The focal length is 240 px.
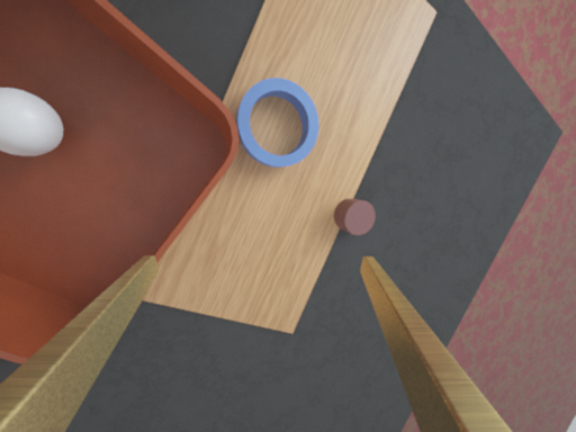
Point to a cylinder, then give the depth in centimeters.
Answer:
(354, 216), 33.8 centimeters

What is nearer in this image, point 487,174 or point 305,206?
point 305,206

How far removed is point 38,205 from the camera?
250 mm

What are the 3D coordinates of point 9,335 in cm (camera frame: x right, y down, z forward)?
(-24.0, 10.3, 20.4)

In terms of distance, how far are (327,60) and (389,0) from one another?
0.420 ft

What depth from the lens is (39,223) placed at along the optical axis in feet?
0.829

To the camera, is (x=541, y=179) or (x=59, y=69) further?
(x=541, y=179)

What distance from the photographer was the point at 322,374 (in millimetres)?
416

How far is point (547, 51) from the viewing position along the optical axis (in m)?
1.521

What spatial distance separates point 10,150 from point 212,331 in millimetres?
290

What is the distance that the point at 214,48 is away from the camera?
27.9 cm

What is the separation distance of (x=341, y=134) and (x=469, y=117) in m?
0.258

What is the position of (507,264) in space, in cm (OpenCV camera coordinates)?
(165.3, 36.8, 178.4)

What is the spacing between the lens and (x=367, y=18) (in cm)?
32.7

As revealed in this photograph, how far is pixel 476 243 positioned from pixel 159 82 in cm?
60.4

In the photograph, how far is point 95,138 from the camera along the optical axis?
0.836ft

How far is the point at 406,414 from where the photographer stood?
0.508 metres

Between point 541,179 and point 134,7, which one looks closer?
point 134,7

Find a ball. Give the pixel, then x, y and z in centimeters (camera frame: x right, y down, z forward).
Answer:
[27,124], at (-21.7, -7.7, 19.8)

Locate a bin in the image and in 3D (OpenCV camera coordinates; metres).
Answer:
(99, 162), at (-0.206, -0.058, 0.260)
